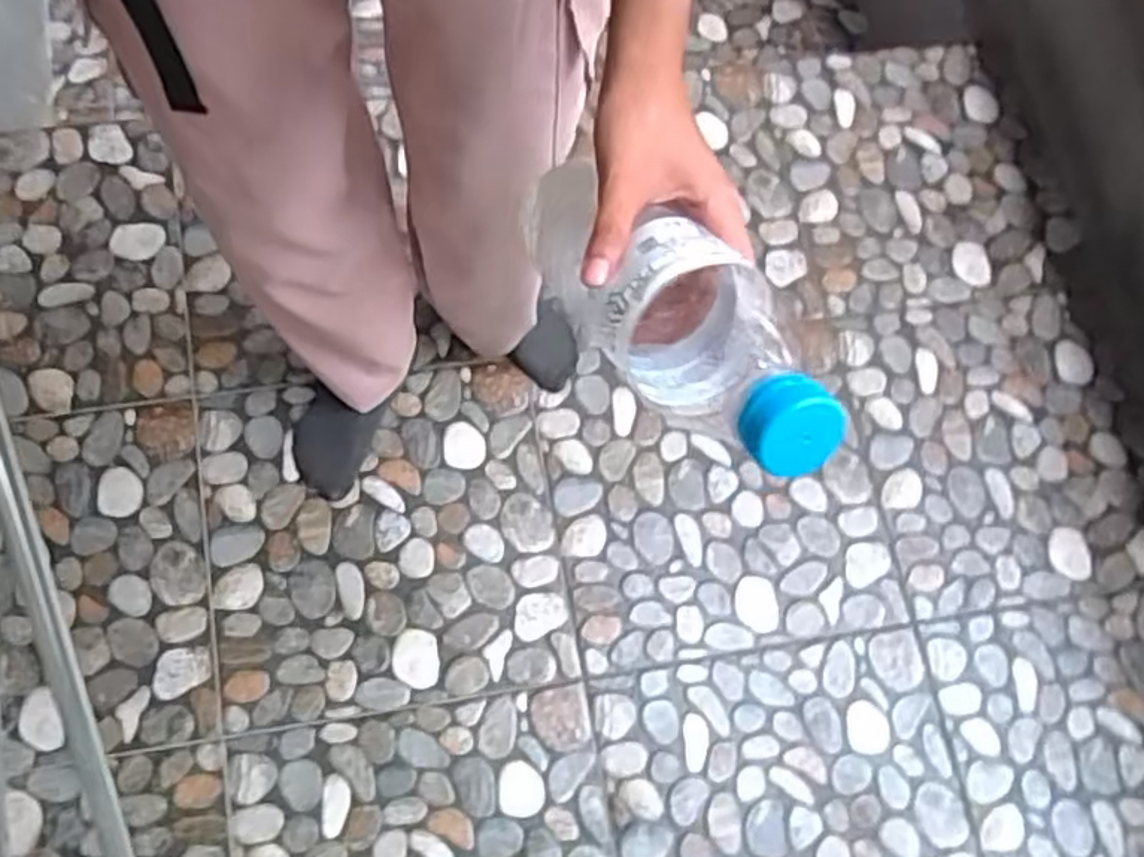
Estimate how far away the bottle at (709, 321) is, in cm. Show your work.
Endpoints: (543, 179), (827, 463)
Physical span ≈ 17.1 cm
Apparent span = sqrt((827 - 543)^2 + (463 - 179)^2) = 402 px
Focal length ≈ 890 px
Distance from the camera = focal length * physical span / apparent span = 890 * 17.1 / 402 = 37.9 cm
